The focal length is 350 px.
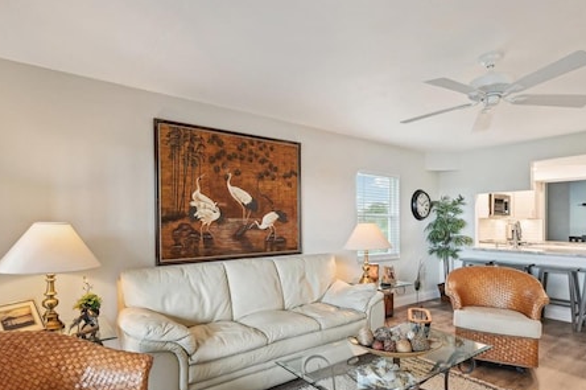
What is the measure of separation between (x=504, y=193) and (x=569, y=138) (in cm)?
113

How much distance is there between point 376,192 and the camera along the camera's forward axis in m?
5.14

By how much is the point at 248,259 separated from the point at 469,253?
10.9 feet

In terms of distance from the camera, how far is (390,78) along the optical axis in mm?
2921

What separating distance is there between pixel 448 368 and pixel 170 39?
265 cm

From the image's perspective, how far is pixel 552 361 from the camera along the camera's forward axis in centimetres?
299

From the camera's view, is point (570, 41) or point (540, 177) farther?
point (540, 177)

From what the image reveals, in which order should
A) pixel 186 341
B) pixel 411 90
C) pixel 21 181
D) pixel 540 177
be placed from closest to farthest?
pixel 186 341 < pixel 21 181 < pixel 411 90 < pixel 540 177

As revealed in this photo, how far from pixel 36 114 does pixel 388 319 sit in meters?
4.21

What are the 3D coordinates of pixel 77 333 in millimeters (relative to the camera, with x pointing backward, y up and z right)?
(-2242, -898, -1387)

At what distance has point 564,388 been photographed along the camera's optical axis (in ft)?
8.19

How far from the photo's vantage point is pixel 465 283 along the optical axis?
11.1ft

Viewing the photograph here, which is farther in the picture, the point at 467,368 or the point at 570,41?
the point at 467,368

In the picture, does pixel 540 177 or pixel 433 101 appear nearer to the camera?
pixel 433 101

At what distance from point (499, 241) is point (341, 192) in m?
3.20

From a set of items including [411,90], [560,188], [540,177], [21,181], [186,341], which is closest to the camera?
[186,341]

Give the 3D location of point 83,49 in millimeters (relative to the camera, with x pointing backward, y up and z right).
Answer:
(-2497, 956, -1394)

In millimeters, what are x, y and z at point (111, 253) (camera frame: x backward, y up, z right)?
(-2902, -486, -1483)

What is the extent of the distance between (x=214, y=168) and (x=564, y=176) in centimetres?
529

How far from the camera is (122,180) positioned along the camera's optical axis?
300cm

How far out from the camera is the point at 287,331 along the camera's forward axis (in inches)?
104

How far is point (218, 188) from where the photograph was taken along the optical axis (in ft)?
11.4

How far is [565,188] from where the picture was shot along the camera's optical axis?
6850 mm
